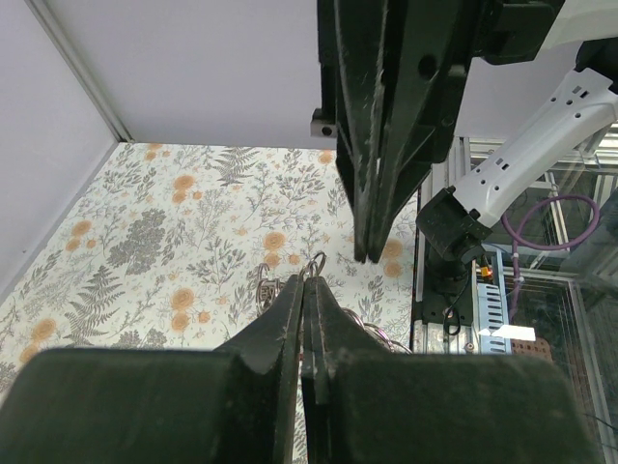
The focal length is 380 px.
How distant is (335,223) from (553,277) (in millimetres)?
848

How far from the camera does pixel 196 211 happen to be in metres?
0.73

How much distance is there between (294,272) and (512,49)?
49.4 cm

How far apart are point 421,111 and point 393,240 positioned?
19.81 inches

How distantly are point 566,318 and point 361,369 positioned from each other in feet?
4.15

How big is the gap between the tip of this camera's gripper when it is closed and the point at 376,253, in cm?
3.3

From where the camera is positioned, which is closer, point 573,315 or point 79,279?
point 79,279

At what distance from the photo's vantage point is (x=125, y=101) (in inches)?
33.82

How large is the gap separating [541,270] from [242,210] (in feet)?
3.19

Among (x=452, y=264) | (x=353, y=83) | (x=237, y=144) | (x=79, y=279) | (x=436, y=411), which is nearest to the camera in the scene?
(x=436, y=411)

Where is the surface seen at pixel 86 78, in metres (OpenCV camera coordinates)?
(-0.491, -0.346, 0.811)

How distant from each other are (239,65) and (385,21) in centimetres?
67.1

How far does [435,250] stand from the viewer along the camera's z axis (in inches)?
21.35

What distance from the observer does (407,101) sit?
146 mm

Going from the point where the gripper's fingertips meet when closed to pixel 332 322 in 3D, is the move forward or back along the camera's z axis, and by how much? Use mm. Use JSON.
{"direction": "back", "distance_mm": 55}

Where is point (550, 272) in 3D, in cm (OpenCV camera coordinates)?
(74.4, 10.9, 115.4)

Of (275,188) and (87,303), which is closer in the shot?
(87,303)

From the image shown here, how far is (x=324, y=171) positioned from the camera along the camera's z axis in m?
0.76

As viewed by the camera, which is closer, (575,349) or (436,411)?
(436,411)

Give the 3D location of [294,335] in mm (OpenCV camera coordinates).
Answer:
(-4, 23, 87)

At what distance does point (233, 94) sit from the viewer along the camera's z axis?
31.27 inches

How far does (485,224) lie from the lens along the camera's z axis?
0.47 meters

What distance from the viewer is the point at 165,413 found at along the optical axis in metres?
0.03

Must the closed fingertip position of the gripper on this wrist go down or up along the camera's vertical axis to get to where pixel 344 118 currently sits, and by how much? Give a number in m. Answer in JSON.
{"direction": "up", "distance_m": 0.077}

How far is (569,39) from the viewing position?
0.982 feet

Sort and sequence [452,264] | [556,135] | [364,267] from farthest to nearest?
[364,267] → [452,264] → [556,135]

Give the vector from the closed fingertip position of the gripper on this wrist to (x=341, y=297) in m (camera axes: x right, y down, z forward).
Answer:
(0.051, 0.075, 0.437)
